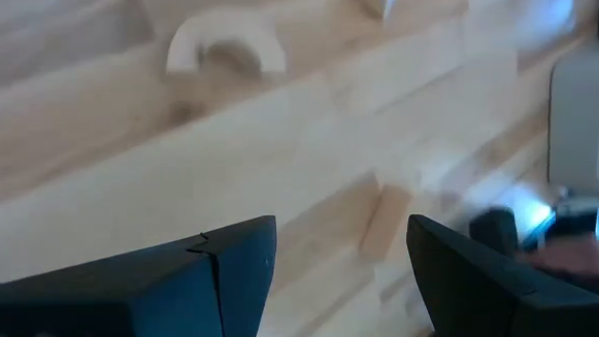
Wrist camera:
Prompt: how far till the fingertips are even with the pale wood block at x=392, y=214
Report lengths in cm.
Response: Around 15.0 cm

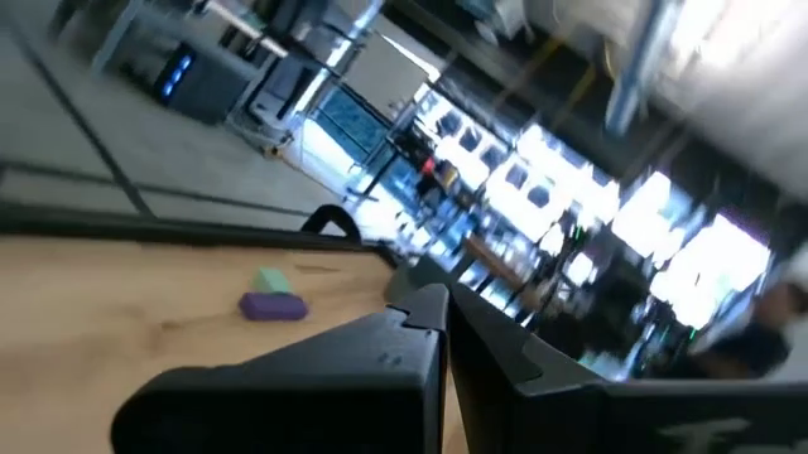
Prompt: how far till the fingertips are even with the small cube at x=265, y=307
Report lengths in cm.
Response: Around 25.4 cm

